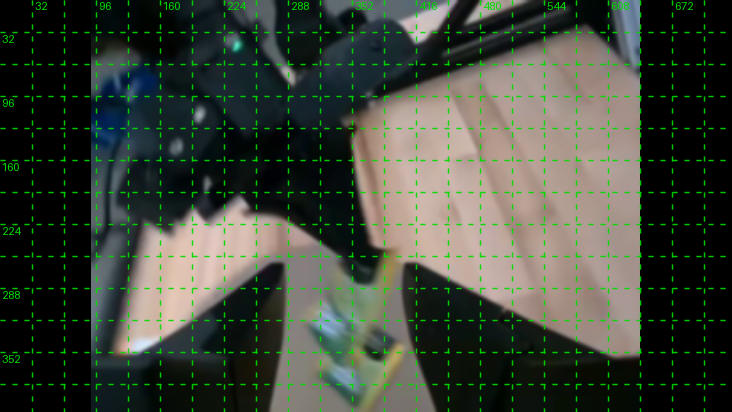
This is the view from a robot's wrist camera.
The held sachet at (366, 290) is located 11 cm from the end effector's fingertips.
